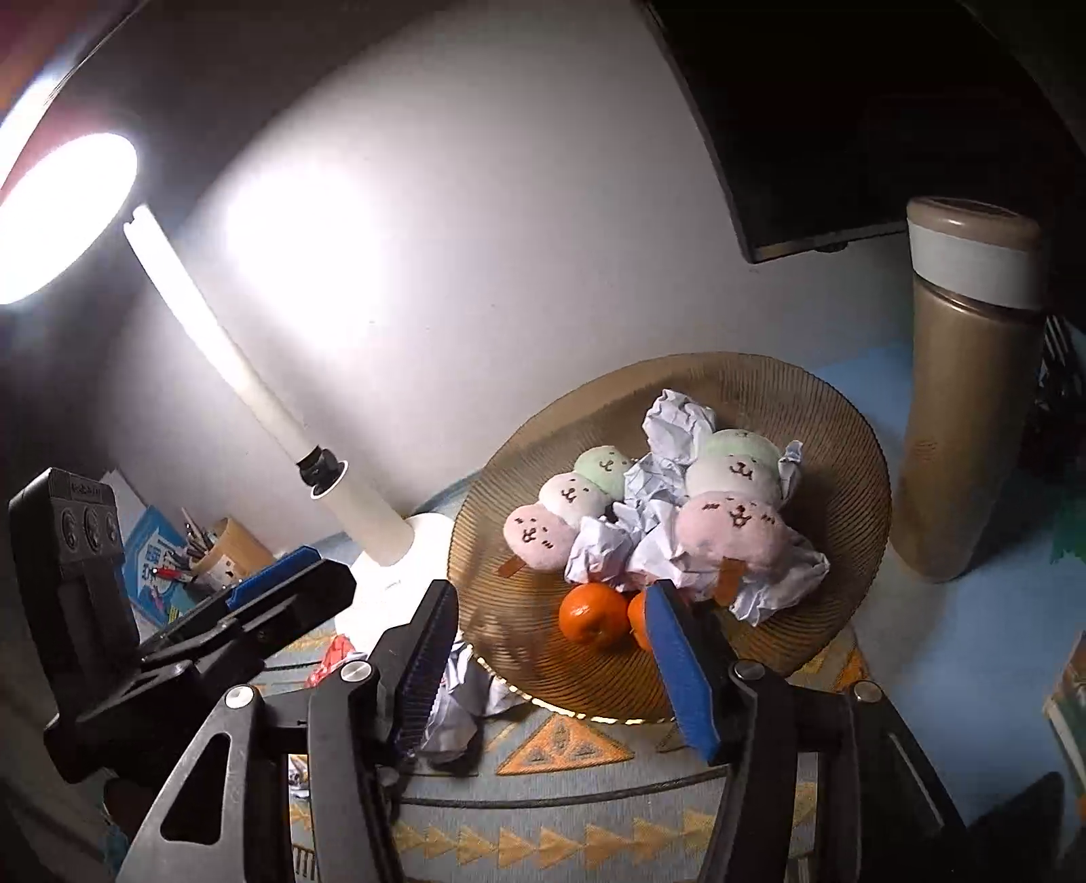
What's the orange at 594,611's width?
Probably around 39 mm.
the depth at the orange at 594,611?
Roughly 226 mm from the viewpoint.
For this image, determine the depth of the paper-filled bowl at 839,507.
I'd estimate 188 mm.
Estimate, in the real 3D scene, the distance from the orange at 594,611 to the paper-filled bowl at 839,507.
They're about 150 mm apart.
